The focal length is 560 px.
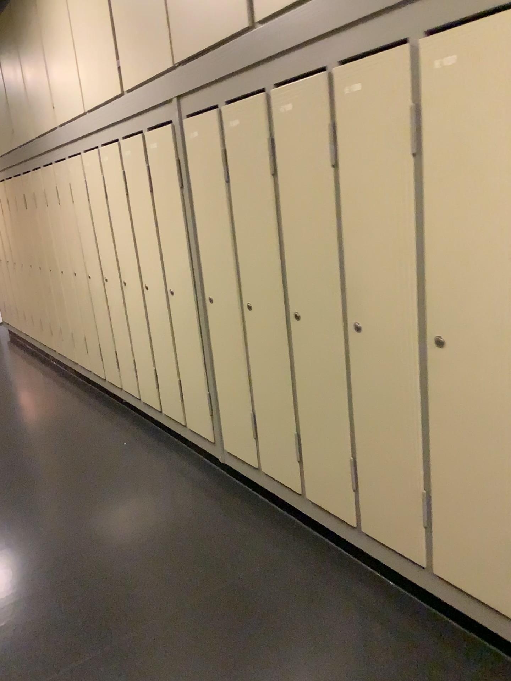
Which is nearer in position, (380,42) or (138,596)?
(380,42)

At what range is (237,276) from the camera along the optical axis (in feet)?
7.87

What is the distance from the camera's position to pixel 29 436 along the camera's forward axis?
12.1 feet

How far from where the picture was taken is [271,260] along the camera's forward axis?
7.12ft

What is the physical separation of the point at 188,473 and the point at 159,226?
1315mm

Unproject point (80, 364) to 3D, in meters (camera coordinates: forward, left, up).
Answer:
(4.74, 1.47, -0.26)

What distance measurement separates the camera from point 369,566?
2100 mm

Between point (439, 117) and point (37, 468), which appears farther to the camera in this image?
point (37, 468)

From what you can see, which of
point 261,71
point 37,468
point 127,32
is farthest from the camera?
point 37,468

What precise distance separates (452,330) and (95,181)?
268 cm

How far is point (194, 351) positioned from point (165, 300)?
1.19 ft

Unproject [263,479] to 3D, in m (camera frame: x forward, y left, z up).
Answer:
(2.59, -0.04, -0.67)

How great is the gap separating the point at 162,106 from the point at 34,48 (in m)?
1.76

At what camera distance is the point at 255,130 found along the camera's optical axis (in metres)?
2.08

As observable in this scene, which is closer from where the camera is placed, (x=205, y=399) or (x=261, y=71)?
(x=261, y=71)

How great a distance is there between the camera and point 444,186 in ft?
4.83

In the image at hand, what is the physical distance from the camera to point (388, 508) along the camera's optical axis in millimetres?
1931

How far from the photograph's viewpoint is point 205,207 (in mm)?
2498

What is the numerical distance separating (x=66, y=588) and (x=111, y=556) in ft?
0.73

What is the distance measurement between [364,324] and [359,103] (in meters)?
0.67

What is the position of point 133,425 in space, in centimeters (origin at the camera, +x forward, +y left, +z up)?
(368, 79, -60)

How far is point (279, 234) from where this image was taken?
2092mm

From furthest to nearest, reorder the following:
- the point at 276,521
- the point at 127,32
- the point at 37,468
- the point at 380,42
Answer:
the point at 37,468 > the point at 127,32 > the point at 276,521 > the point at 380,42
